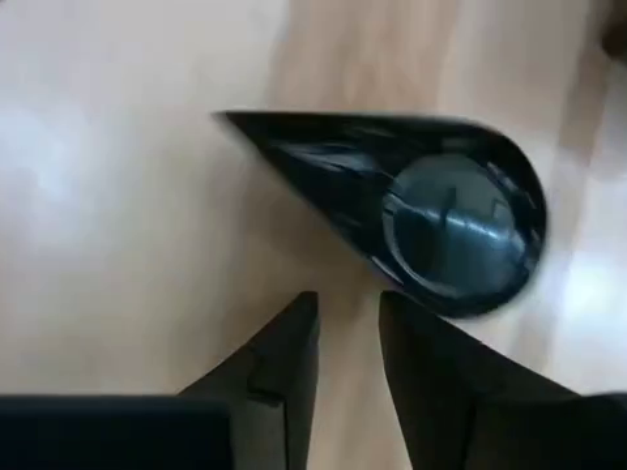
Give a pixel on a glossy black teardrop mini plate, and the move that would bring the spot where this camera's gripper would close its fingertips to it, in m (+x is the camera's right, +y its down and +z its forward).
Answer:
[427, 208], offset (0.016, -0.026, -0.014)

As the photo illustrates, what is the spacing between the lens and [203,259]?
0.332ft

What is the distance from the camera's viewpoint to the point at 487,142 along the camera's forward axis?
0.10 meters

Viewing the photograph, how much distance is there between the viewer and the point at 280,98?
0.10 meters

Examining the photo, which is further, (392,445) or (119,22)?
(392,445)

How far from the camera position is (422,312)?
90mm

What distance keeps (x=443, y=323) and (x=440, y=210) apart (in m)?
0.03

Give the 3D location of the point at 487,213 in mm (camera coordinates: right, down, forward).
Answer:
(41, -5, 99)

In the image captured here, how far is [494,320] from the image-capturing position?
12.5cm

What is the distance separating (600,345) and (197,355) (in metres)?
0.13

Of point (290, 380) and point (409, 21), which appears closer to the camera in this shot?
point (290, 380)

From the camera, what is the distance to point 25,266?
3.58 inches

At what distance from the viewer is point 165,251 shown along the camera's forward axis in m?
0.10

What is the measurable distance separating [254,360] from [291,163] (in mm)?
41

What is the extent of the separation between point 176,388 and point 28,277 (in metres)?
0.04

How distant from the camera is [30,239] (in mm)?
91

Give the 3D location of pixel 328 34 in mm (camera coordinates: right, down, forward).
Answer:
(4, -51, 107)

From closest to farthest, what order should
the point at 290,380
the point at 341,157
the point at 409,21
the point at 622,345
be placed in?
1. the point at 290,380
2. the point at 341,157
3. the point at 409,21
4. the point at 622,345
